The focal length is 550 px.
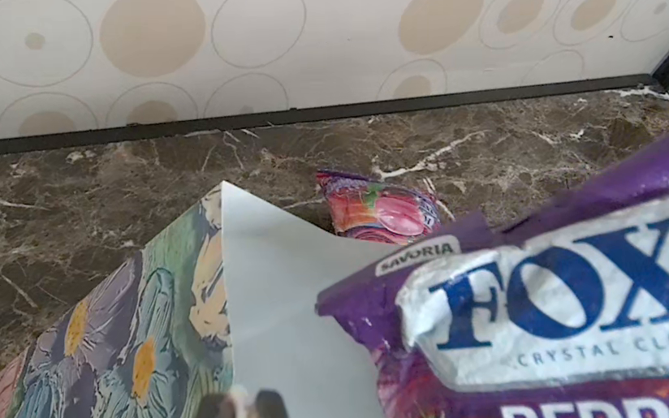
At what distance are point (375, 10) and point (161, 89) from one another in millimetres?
250

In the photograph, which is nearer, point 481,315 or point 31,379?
point 481,315

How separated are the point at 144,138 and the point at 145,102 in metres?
0.04

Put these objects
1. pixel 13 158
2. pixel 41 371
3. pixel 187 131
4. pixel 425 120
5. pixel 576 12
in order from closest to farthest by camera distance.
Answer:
1. pixel 41 371
2. pixel 13 158
3. pixel 187 131
4. pixel 425 120
5. pixel 576 12

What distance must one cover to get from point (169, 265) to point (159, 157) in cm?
37.4

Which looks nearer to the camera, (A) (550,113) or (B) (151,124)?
(B) (151,124)

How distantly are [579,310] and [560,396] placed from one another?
0.061ft

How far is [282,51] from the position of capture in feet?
1.93

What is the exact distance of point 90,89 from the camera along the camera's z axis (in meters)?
0.52

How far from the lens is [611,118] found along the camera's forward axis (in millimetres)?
774

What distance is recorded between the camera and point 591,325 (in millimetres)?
136

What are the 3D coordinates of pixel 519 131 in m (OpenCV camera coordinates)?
(0.219, -0.094, 0.710)

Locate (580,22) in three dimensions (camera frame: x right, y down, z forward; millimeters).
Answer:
(312, -232, 743)

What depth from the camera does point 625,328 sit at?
134 mm

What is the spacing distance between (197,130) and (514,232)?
0.48 m

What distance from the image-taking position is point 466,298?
0.15 meters

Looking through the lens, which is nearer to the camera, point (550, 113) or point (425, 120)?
point (425, 120)

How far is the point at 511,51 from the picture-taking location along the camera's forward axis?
2.418 feet

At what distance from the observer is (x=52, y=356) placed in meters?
0.23

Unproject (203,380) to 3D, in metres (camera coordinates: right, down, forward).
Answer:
(-0.039, 0.045, 0.163)

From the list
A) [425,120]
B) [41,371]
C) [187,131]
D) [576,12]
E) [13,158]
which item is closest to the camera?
[41,371]

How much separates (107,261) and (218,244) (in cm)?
33.0

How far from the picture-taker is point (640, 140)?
763mm
